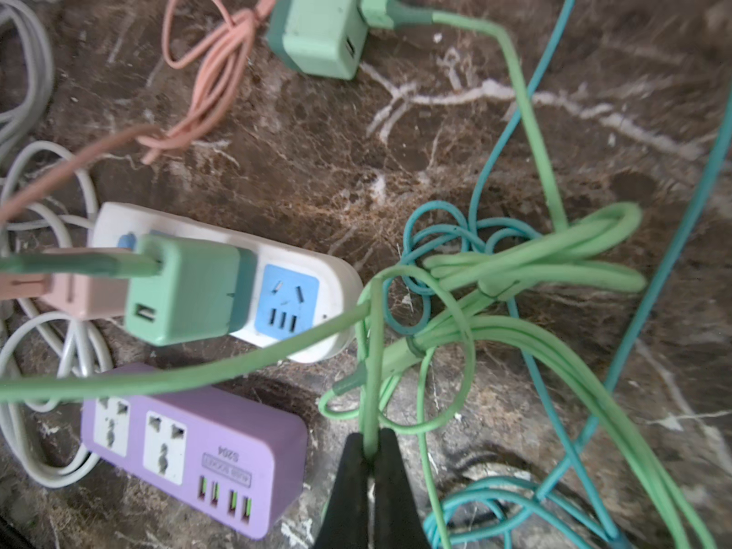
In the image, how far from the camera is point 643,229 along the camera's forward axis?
12.6 centimetres

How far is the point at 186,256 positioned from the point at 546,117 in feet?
0.544

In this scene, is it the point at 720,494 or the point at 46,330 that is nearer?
the point at 720,494

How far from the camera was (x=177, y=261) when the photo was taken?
0.120 metres

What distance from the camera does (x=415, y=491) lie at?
161 mm

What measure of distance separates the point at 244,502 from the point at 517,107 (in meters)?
0.231

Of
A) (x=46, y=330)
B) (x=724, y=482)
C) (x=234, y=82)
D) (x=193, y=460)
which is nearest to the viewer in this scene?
(x=724, y=482)

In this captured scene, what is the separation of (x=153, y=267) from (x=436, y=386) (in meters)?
0.135

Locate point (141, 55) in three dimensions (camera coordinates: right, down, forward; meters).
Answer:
(-0.173, -0.158, 0.239)

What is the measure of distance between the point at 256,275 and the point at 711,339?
19.9 cm

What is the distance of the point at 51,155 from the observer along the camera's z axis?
283 millimetres

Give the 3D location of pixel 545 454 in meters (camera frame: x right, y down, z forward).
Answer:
(0.082, 0.077, 0.139)

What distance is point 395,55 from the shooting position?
16.5 cm

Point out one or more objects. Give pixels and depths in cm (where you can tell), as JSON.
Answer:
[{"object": "end socket", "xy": [287, 300], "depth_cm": 15.6}, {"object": "thin green cable", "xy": [373, 371]}]

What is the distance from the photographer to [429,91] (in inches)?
6.24

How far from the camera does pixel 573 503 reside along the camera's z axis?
13.4 centimetres

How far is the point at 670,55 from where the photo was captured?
12.2 cm

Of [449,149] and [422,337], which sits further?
[449,149]
